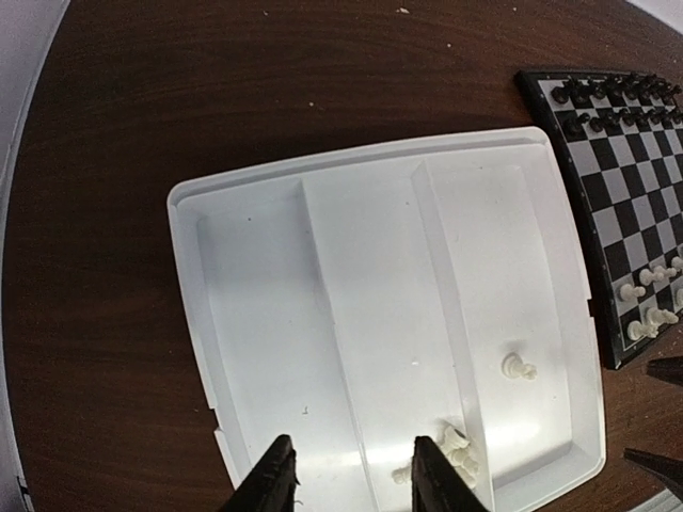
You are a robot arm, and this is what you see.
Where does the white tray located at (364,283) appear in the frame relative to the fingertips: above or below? Above
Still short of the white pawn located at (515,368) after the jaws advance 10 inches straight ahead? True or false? False
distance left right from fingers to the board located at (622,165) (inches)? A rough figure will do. Right: 10 inches
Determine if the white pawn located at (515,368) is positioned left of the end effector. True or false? False
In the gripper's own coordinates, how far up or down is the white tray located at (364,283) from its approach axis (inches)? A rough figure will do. Down: 1 inch
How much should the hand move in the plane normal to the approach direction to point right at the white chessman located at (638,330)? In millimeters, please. Right: 253 millimeters, down: 66 millimeters
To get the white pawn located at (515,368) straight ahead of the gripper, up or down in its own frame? Down
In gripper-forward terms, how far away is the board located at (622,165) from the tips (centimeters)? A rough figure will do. Approximately 23 centimeters
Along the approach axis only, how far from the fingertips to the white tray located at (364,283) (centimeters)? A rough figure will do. Approximately 15 centimeters
